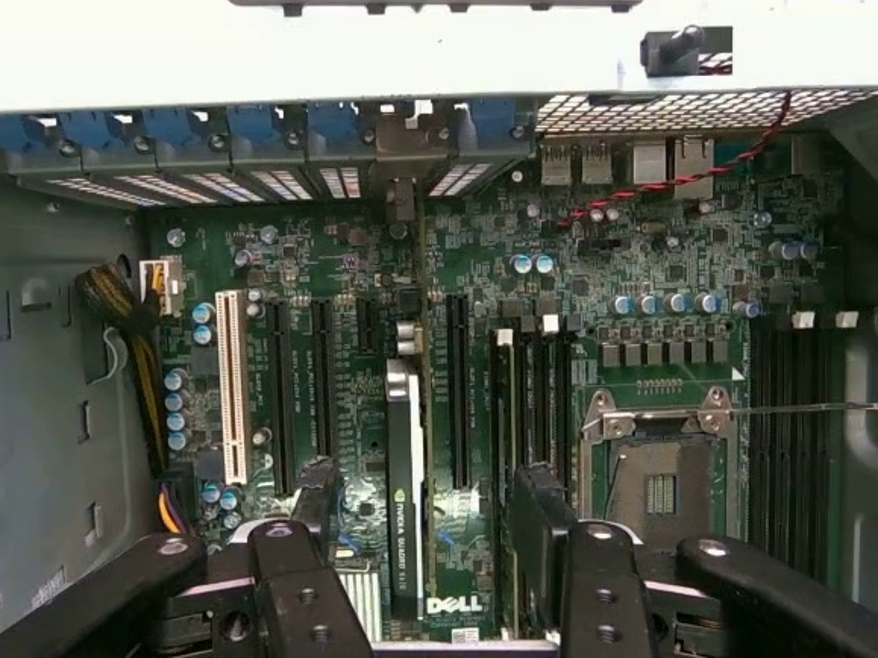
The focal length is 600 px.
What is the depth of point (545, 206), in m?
0.272
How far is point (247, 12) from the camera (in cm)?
28.1
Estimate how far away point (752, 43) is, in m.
0.123
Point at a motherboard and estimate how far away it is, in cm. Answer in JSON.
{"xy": [445, 346], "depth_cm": 27.4}
